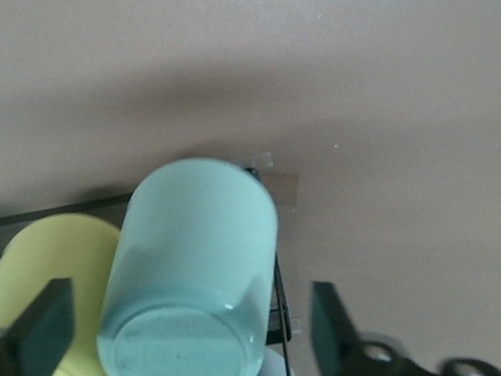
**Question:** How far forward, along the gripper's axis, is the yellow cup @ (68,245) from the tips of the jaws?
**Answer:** 3.1 centimeters

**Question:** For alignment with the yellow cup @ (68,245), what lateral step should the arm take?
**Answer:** left: 5.7 centimeters

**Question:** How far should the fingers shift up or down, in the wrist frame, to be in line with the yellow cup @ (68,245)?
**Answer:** up: 0.7 centimeters

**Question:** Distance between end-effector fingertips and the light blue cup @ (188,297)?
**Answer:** 1.9 centimeters

